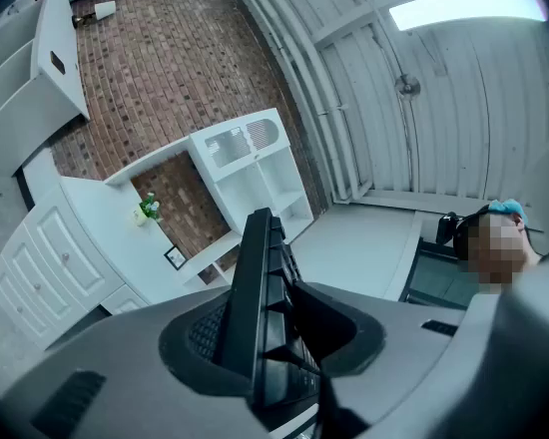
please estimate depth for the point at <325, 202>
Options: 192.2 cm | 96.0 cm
192.2 cm
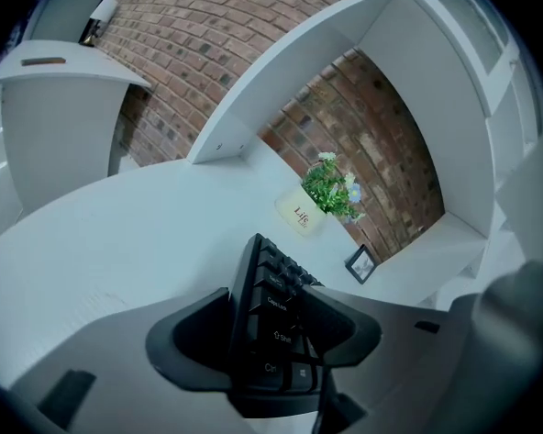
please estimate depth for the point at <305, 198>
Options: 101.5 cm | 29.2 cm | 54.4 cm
29.2 cm
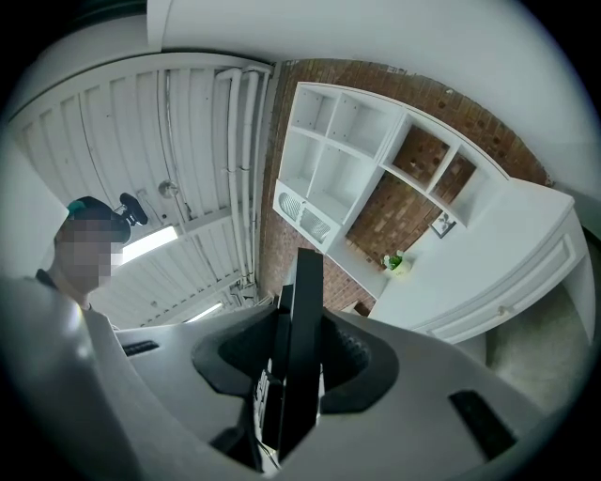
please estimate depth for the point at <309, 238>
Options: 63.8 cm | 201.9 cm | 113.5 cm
113.5 cm
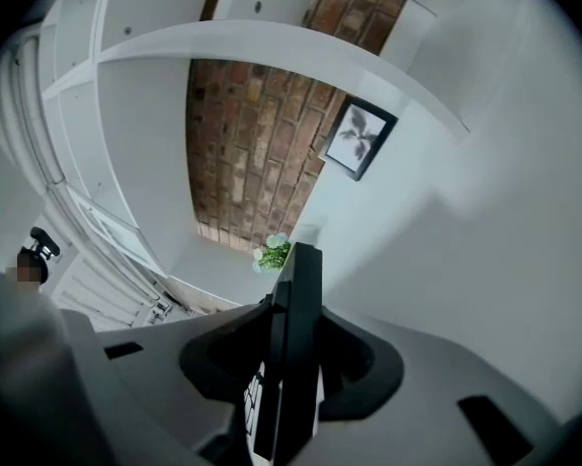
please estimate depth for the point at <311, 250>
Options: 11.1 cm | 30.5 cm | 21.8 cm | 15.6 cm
11.1 cm
